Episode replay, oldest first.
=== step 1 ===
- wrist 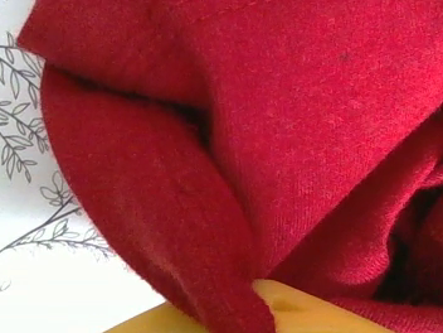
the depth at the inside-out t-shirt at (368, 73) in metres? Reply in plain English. Roughly 0.090 metres from the viewpoint.
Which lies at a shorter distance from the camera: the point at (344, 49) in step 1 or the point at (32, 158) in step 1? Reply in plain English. The point at (344, 49) in step 1 is the nearer one.
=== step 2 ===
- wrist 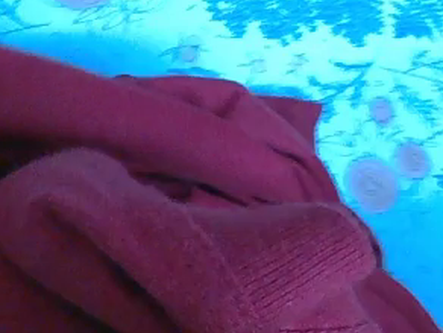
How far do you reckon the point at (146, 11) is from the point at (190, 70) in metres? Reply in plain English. About 0.045 metres apart.
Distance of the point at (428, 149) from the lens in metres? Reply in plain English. 0.404 metres, roughly.
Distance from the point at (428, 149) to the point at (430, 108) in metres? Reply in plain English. Best guess: 0.032 metres.
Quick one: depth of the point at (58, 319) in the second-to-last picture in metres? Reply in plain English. 0.143 metres, roughly.
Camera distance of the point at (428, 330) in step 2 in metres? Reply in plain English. About 0.245 metres.
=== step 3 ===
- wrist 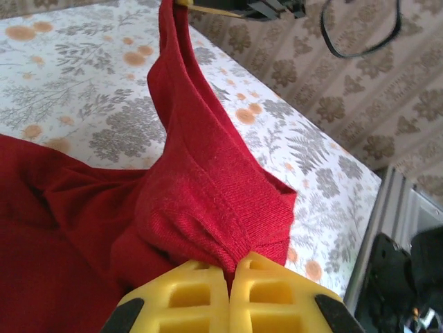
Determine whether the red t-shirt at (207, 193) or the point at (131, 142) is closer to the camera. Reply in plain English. The red t-shirt at (207, 193), I think.
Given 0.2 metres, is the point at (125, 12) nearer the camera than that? no
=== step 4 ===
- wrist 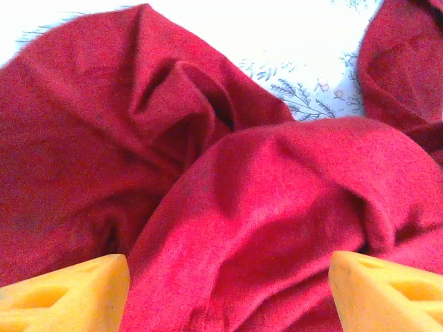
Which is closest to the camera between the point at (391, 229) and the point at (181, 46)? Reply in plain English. The point at (391, 229) sits closer.
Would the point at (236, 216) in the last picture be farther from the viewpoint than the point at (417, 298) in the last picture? yes
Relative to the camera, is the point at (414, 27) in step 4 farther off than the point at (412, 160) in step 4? yes
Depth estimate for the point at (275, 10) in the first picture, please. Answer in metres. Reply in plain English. I'd say 0.083 metres.
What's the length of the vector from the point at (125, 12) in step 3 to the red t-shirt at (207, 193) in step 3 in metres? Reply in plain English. I get 0.642 metres.
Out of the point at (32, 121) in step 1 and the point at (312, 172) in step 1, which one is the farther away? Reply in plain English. The point at (32, 121) in step 1 is the more distant one.
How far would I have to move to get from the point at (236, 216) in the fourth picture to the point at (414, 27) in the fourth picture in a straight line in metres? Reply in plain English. That's roughly 0.303 metres.
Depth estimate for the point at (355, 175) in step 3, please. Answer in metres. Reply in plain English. Roughly 0.556 metres from the viewpoint.
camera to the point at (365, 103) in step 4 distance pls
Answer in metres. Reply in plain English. 0.254 metres, roughly.
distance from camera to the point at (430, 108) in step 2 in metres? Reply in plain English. Maybe 0.417 metres.
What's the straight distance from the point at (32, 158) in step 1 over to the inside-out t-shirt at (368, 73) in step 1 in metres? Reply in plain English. ~0.093 metres
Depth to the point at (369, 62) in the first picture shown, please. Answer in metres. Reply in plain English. Roughly 0.089 metres from the viewpoint.
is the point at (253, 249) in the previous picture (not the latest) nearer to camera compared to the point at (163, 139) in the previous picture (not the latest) yes
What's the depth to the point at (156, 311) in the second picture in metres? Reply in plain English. I'd say 0.088 metres.
